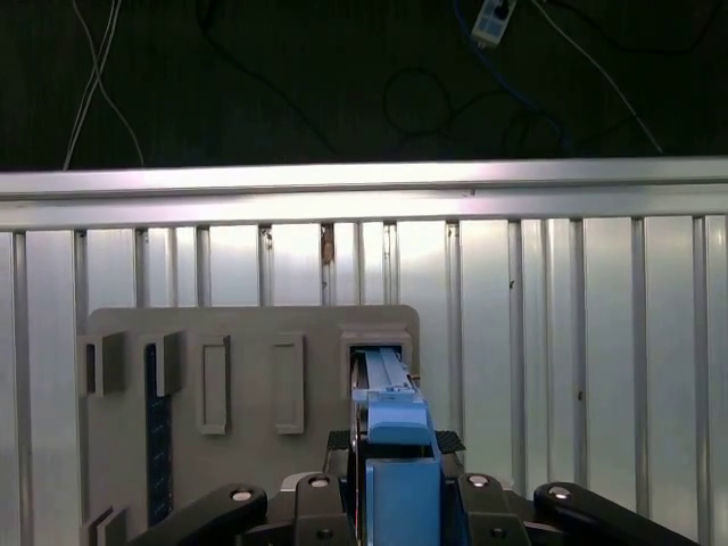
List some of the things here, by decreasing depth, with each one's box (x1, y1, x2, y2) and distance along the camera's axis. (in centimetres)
1. white cable: [63, 0, 123, 171], 113.3 cm
2. black cable: [196, 0, 340, 156], 112.7 cm
3. black cable: [381, 66, 453, 135], 112.5 cm
4. black cable: [576, 115, 636, 151], 112.3 cm
5. blue cable: [452, 0, 572, 151], 111.8 cm
6. black cable: [547, 0, 725, 56], 111.7 cm
7. white power strip: [471, 0, 518, 47], 110.1 cm
8. dark blue strip: [144, 345, 173, 527], 26.7 cm

